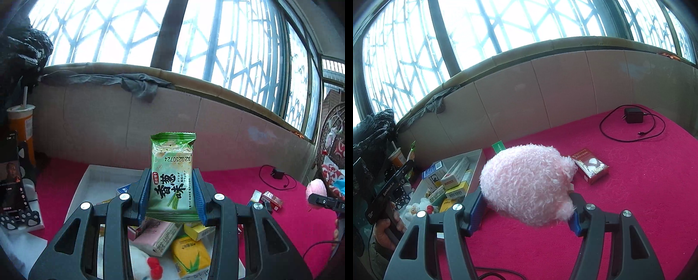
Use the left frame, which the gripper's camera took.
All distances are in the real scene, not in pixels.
Any idea how far the spot at (x=66, y=114) is from the spot at (x=173, y=203)? -> 36.2 centimeters
How far would I have to move to get from the green cracker packet located at (x=172, y=172) to the white box located at (x=90, y=179) in a straight line? -> 27.3 centimeters
Farther one, the yellow packet located at (x=189, y=254) or the spot at (x=82, y=188)? -> the spot at (x=82, y=188)
So how far is the spot at (x=255, y=142) from the yellow packet located at (x=189, y=254)? -> 55.6 centimeters
